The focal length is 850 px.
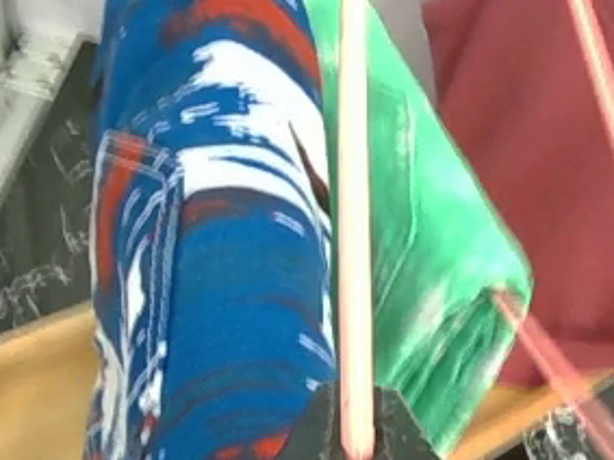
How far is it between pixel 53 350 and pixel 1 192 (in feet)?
0.582

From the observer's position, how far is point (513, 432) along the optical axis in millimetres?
644

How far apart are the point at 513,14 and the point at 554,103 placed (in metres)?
0.066

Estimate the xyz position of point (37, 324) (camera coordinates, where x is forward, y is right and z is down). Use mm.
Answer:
(671, -208, 74)

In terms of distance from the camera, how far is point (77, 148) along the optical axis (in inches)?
30.54

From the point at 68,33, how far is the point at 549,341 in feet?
1.774

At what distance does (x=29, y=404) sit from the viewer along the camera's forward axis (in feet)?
2.054

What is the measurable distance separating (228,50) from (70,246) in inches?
18.61

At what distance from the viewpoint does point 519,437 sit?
2.281 feet

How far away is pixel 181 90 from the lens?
273 millimetres

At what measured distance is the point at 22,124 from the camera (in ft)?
2.583

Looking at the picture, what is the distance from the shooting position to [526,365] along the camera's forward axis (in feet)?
2.297

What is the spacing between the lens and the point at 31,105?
0.804m

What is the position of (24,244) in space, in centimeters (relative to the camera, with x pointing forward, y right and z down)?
(71.1, -22.9, 1.3)

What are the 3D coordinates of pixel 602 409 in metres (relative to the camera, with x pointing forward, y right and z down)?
(0.726, 0.263, 0.160)

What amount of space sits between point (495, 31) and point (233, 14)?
0.333 m

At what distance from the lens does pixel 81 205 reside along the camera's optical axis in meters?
0.741

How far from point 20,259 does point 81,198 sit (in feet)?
0.254
